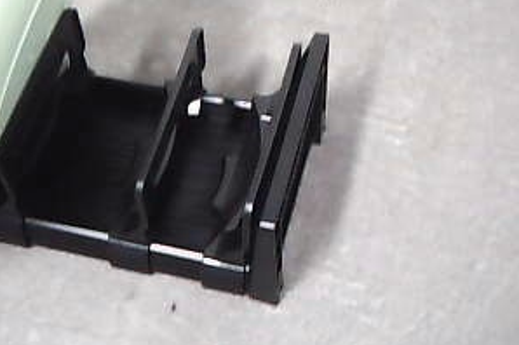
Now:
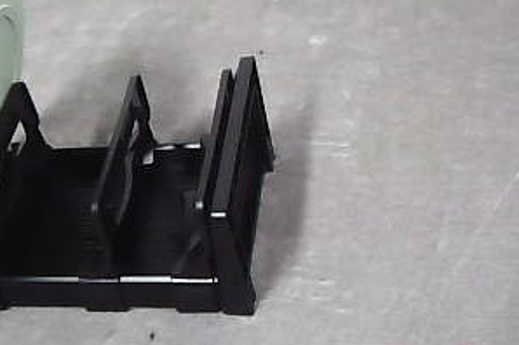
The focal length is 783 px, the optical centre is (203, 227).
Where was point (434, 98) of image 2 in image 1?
[504, 93]
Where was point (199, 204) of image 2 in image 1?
[248, 206]
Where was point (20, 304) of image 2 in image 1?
[43, 245]
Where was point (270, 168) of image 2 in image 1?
[318, 141]
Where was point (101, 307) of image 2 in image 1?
[126, 265]
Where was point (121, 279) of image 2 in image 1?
[151, 247]
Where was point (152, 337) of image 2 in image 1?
[173, 308]
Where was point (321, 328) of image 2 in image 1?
[343, 333]
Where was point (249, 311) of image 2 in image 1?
[275, 300]
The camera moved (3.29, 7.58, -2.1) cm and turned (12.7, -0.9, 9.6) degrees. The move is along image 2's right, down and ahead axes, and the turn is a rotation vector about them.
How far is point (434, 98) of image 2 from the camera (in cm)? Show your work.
Same point in image 1: (504, 93)
Lens distortion: small
Without the rotation = (504, 93) rotated by (-12.7, 0.9, -9.6) degrees = (500, 218)
Shift in y = 218 - 98 = 120 px
Pixels from centre = 218 - 227 = -9 px
Depth = (focal length * move down - pixels from centre * move ahead) / shift = (783 * 7.58 - (-9) * (-2.1)) / 120 = (5935.14 - 18.9) / 120 = 5916.24 / 120 = 49.3 cm
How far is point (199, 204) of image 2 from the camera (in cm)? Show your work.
Same point in image 1: (248, 206)
Lens distortion: small
Without the rotation = (248, 206) rotated by (-12.7, 0.9, -9.6) degrees = (272, 372)
Shift in y = 372 - 204 = 168 px
Pixels from centre = 372 - 227 = 145 px
Depth = (focal length * move down - pixels from centre * move ahead) / shift = (783 * 7.58 - 145 * (-2.1)) / 168 = (5935.14 - (-304.5)) / 168 = 6239.64 / 168 = 37.1 cm
